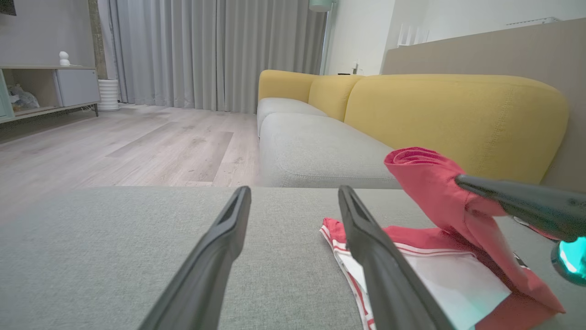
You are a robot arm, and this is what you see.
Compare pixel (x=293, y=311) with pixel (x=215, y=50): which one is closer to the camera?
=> Pixel (x=293, y=311), it seems.
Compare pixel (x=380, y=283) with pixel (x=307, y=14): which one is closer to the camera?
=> Pixel (x=380, y=283), it seems.
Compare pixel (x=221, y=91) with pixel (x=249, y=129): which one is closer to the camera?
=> Pixel (x=249, y=129), it seems.
